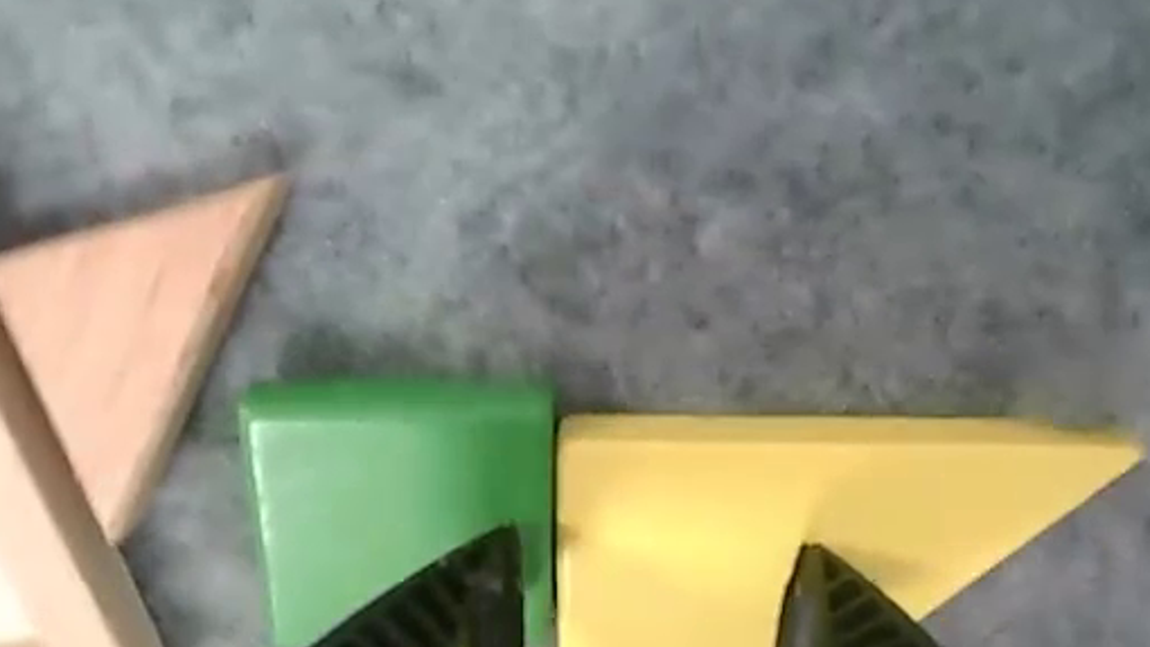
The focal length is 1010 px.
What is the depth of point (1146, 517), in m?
0.127
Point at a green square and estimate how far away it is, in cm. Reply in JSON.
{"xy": [384, 494], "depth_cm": 11.8}
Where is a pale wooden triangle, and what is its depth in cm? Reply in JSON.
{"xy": [113, 323], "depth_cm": 10.9}
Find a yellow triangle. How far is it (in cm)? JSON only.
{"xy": [765, 524], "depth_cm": 12.2}
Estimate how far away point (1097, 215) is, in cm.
11.1
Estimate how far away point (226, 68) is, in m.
0.107
